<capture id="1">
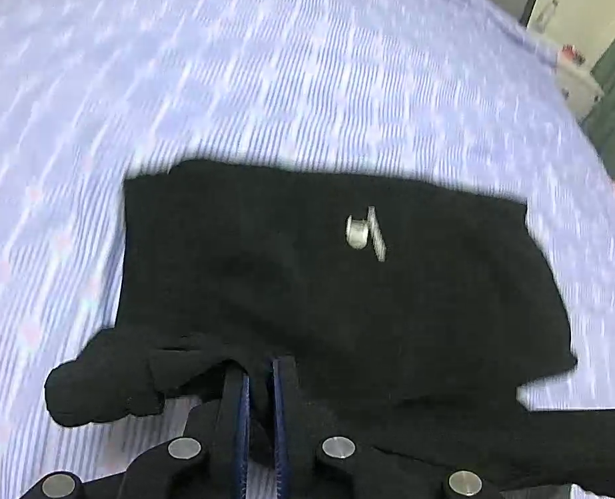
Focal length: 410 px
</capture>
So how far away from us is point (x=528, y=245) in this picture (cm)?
50.7 cm
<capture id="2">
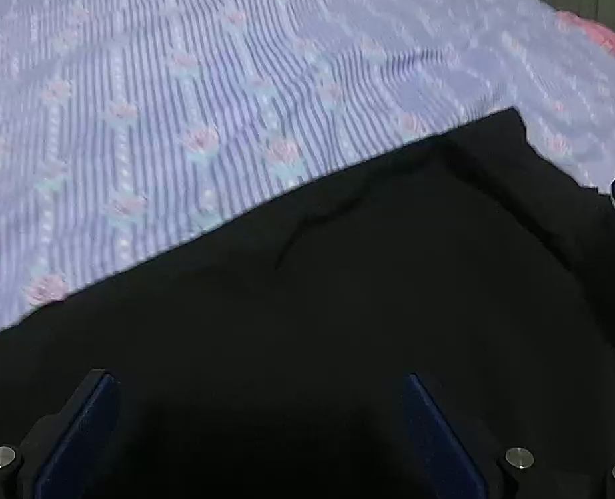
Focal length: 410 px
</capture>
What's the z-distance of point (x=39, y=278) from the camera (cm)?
19.0 cm
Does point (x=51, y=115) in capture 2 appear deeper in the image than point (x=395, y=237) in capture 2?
yes
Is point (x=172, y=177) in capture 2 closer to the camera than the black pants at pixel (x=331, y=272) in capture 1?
yes
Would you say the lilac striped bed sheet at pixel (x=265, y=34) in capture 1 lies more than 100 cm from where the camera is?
no
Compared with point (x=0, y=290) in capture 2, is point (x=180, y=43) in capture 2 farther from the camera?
yes
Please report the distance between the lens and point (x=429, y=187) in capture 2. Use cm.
24.0 cm
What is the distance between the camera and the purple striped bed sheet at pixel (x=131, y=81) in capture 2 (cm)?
27.6 cm
